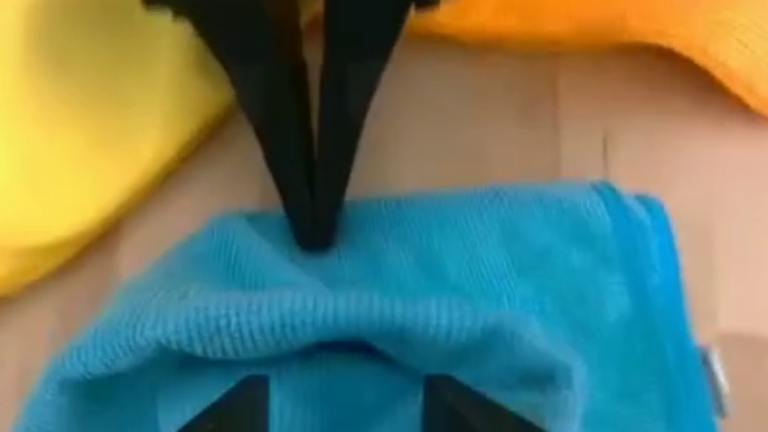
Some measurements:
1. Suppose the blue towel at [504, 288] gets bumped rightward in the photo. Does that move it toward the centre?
No.
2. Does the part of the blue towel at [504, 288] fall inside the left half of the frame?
No.
